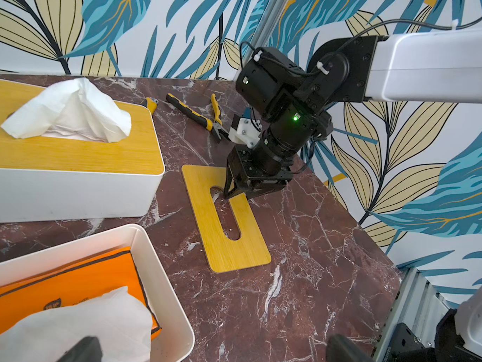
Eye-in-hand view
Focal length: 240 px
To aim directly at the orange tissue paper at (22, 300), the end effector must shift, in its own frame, down.
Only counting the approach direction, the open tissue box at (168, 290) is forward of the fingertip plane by 10.8 cm.
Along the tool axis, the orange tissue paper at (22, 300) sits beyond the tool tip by 7.6 cm.
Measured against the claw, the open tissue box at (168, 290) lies left.
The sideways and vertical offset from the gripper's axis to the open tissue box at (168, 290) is 4.3 cm to the left and 7.8 cm down.
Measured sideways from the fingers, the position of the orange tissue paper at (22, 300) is 15.2 cm to the left.
